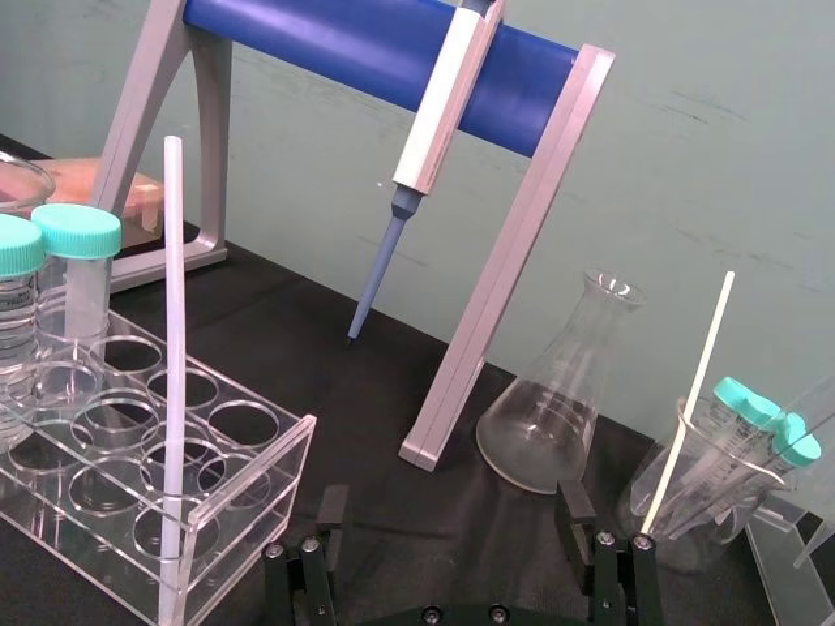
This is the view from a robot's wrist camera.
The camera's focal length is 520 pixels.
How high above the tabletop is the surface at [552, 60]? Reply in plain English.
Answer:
The surface at [552, 60] is 25.7 cm above the tabletop.
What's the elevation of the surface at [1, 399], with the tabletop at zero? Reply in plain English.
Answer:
The surface at [1, 399] is 6.6 cm above the tabletop.
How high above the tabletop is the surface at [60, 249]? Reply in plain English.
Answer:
The surface at [60, 249] is 11.8 cm above the tabletop.
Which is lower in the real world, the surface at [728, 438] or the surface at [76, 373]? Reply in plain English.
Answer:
Of the surface at [728, 438] and the surface at [76, 373], the surface at [76, 373] is lower.
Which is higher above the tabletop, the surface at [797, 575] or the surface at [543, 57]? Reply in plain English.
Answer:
The one that's higher is the surface at [543, 57].
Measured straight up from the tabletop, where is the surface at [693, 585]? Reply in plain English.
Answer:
Measured up from the tabletop, the surface at [693, 585] is at 0.0 cm.
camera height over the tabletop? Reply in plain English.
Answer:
The lens's height over the tabletop is 23.3 cm.
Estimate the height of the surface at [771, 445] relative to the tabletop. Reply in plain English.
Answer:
The surface at [771, 445] is 10.3 cm above the tabletop.
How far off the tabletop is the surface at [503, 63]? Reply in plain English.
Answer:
Measured up from the tabletop, the surface at [503, 63] is at 24.6 cm.
